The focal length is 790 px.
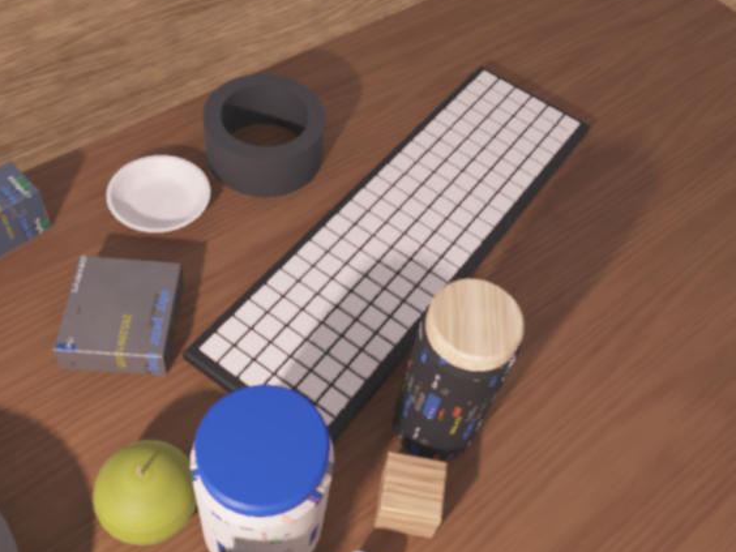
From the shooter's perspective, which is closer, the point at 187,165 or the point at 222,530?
the point at 222,530

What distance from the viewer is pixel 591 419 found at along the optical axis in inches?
23.72

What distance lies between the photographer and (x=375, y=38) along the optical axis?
0.834m

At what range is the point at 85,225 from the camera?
2.153 ft

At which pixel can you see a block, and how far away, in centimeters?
(411, 495), 51.2 centimeters

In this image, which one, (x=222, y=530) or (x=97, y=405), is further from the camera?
(x=97, y=405)

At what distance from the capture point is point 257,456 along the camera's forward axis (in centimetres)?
42.1

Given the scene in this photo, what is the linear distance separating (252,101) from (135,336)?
0.847ft

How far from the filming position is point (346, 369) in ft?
1.921

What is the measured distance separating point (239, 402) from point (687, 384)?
0.380m

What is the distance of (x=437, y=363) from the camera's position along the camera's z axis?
46.3 centimetres

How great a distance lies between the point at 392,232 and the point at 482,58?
27.8cm

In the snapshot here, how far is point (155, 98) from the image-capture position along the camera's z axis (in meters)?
2.001

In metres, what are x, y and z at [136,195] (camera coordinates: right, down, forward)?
(-0.197, -0.069, 0.675)

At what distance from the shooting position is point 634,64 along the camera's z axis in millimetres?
857

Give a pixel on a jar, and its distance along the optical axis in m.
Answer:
(457, 368), 0.459 m

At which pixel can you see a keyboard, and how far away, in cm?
(390, 251), 65.3 cm

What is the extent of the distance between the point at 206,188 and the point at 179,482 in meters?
0.272

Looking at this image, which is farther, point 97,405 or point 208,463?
point 97,405

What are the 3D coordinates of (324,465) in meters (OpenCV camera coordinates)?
(-0.023, 0.101, 0.423)
